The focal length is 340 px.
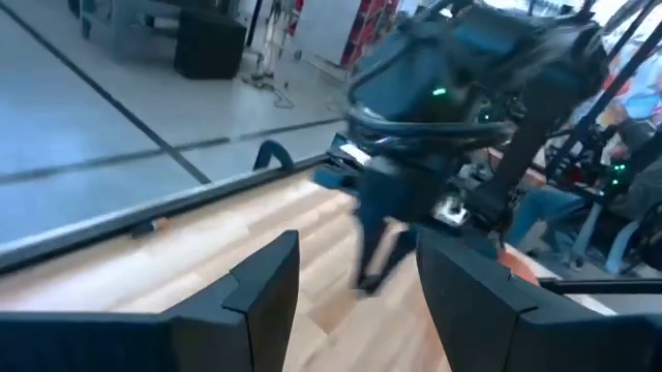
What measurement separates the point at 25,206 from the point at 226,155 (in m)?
1.187

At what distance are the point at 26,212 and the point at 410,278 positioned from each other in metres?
1.727

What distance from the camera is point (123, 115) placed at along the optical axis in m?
2.399

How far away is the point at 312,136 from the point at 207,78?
52.44 inches

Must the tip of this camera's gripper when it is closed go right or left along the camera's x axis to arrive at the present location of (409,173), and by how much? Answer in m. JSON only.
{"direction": "right", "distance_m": 0.045}

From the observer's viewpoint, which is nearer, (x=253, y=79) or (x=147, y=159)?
(x=147, y=159)

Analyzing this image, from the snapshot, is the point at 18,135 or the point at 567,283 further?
the point at 18,135

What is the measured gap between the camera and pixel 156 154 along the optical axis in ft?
7.079

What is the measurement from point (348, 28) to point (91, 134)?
12.916ft

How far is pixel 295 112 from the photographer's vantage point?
373.8 cm

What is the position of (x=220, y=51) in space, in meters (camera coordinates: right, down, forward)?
(-1.179, -1.448, 3.500)

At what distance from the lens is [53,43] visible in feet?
9.630

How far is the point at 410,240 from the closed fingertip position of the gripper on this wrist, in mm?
204

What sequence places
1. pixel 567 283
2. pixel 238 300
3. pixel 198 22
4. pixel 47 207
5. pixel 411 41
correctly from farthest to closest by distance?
1. pixel 198 22
2. pixel 47 207
3. pixel 567 283
4. pixel 411 41
5. pixel 238 300

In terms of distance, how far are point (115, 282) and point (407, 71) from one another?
0.379 m

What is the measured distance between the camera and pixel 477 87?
0.257 meters

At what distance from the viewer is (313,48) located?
5219 millimetres

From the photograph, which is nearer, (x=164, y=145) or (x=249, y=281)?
(x=249, y=281)

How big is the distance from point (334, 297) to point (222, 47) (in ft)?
11.861

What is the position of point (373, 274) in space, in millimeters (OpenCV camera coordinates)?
(38, 80, 315)

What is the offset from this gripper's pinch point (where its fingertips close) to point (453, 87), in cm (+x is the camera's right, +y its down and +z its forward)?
(7.3, -9.0, 12.2)

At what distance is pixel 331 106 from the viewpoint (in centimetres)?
439.8

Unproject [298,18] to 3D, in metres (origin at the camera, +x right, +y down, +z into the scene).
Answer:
(-0.528, -2.600, 5.069)

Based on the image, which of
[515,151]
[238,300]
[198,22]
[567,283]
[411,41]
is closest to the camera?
[238,300]

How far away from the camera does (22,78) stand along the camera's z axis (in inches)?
91.12

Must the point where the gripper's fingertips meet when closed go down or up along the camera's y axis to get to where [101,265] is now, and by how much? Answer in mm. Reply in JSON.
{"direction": "down", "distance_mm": 69}

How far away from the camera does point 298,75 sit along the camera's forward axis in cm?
505.2
